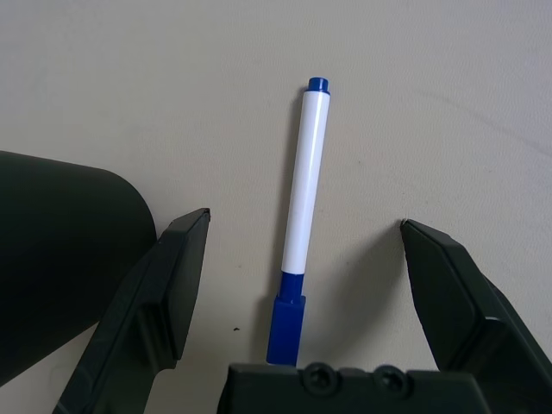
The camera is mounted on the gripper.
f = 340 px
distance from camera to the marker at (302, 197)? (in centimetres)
12.5 cm.
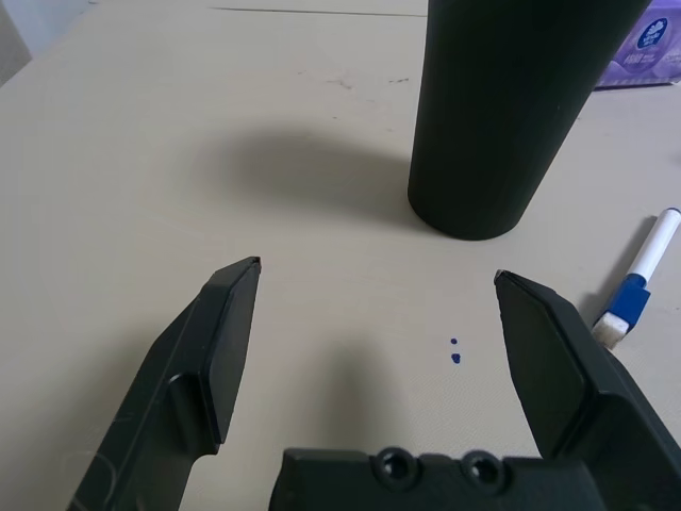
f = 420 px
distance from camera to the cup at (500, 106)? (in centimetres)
15.4 cm.
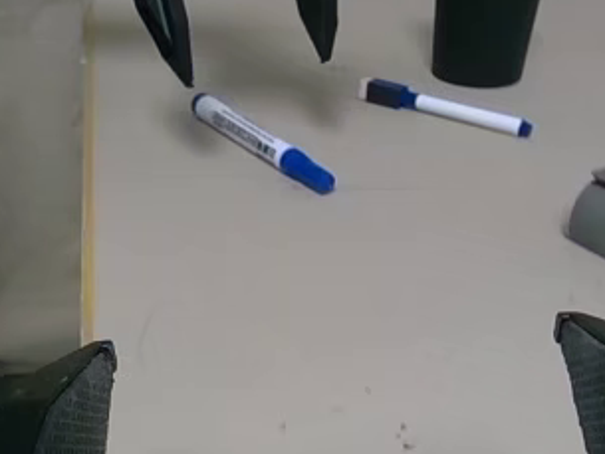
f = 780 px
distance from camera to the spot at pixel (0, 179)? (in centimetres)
120.9 cm.
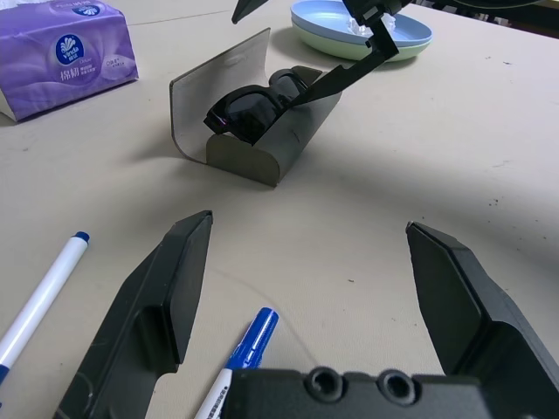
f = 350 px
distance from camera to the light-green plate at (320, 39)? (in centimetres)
40.8 cm.
